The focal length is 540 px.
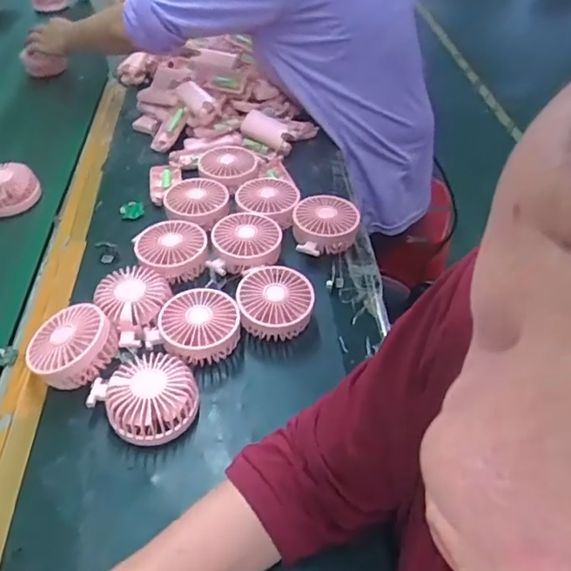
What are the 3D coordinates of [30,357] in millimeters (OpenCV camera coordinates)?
(-257, 72, 544)

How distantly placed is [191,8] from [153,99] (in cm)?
19.3

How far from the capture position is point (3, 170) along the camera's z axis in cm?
79.2

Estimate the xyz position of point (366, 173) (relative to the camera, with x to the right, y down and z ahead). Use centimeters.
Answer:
(14.5, -19.9, 96.3)

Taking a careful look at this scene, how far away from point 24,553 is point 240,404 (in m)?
0.227

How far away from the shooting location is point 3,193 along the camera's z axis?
775 mm

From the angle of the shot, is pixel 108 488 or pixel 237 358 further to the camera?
pixel 237 358

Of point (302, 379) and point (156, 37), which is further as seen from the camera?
point (156, 37)

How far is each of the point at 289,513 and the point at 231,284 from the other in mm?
304

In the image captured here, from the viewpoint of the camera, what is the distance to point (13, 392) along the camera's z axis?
0.566 metres

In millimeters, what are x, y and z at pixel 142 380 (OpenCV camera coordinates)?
(-140, 93, 528)

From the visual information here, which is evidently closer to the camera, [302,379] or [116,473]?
[116,473]

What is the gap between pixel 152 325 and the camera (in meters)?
0.611

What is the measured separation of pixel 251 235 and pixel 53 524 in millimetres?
377

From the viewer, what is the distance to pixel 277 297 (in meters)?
0.616

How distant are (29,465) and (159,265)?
0.252 meters

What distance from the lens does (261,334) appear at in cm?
61.5

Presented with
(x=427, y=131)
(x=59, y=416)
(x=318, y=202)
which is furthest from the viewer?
(x=427, y=131)

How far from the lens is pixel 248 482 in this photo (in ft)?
1.355

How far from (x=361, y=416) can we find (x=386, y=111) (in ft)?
2.365

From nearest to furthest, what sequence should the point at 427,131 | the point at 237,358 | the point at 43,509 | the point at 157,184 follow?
the point at 43,509
the point at 237,358
the point at 157,184
the point at 427,131

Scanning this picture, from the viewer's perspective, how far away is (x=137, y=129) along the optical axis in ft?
3.121

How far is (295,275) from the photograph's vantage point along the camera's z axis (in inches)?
25.03
